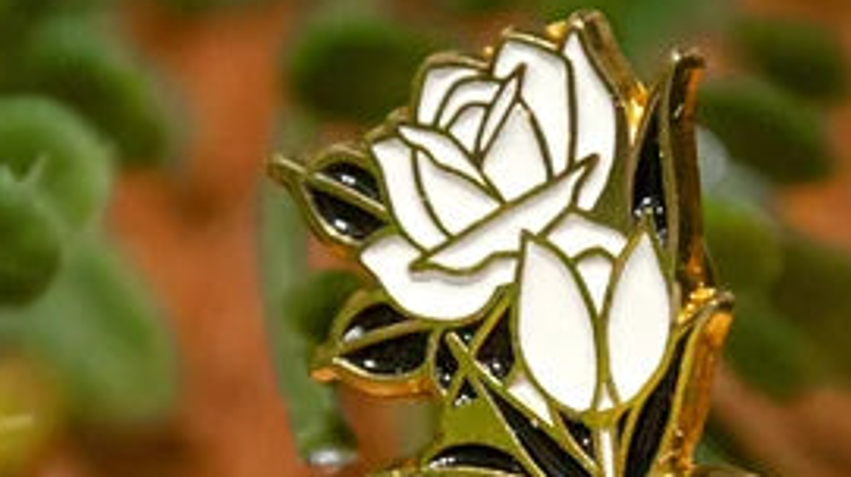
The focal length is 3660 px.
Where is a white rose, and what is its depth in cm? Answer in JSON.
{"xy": [488, 171], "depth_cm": 15.6}
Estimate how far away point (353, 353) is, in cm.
15.6
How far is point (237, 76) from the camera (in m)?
0.211
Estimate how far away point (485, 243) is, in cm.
15.6
